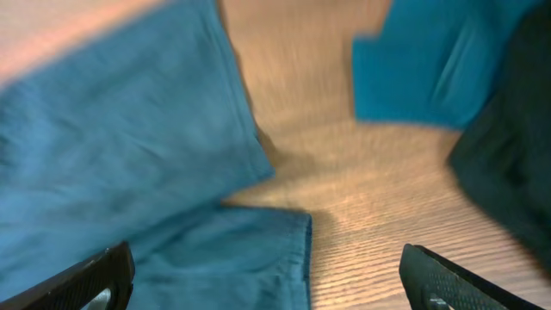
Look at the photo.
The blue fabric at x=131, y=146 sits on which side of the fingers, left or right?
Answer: Left.
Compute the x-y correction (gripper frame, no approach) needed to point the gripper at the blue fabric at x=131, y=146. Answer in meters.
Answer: 0.14 m to the left / 0.04 m down.
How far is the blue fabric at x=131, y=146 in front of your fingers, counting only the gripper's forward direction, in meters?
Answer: Approx. 0.19 m.
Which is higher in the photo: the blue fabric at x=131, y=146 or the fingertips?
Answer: The blue fabric at x=131, y=146.
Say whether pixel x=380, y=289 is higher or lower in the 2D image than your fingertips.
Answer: Lower.
